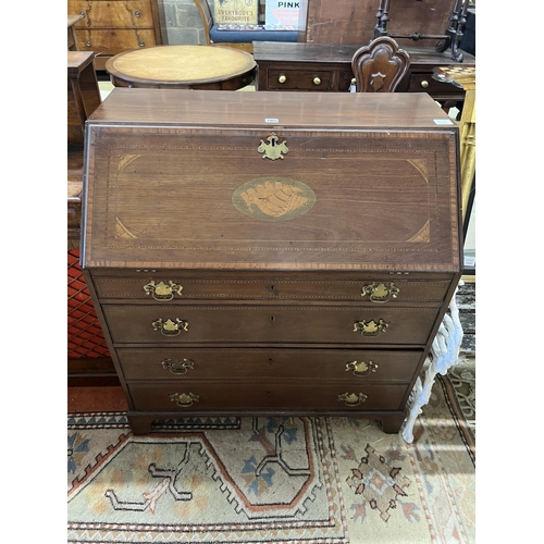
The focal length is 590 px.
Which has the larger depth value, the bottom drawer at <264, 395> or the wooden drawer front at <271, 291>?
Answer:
bottom drawer
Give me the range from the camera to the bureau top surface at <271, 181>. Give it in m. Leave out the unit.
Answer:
1.462
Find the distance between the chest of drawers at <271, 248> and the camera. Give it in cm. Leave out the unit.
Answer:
143.3
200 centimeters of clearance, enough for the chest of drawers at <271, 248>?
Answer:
Yes.
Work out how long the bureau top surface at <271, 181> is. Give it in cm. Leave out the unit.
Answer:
92.0
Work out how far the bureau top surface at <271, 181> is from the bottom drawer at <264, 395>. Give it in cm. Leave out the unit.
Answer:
67.2
